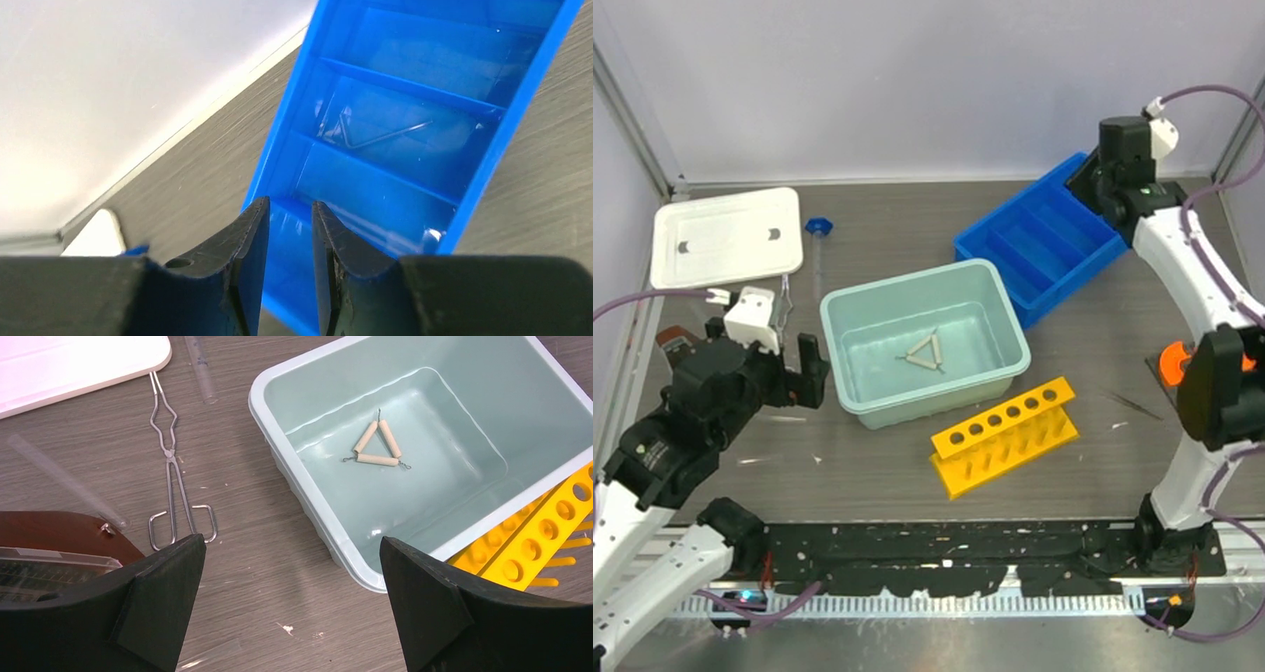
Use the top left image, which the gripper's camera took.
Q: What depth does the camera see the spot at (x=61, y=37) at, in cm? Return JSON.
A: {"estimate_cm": 30.1}
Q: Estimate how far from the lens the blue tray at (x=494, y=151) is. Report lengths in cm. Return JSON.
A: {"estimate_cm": 22.1}
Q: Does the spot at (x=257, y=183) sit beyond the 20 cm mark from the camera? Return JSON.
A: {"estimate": true}
